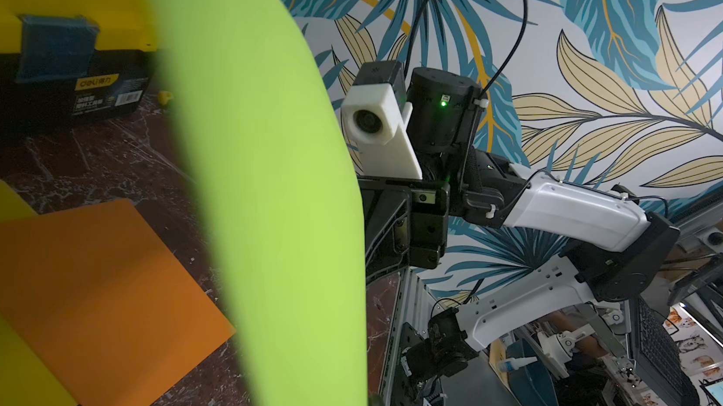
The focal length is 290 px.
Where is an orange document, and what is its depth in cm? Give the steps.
Pixel: (76, 272)
Edges: (31, 218), (173, 385)
Size in pixels = √((173 − 31)² + (385 − 218)²) = 219 px
Actual size ≈ 21.0 cm
Depth = focal length × actual size / size in pixels = 290 × 21.0 / 219 = 27.8 cm
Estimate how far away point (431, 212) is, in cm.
24.9
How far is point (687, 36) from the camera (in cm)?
52.9
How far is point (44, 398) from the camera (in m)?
0.23
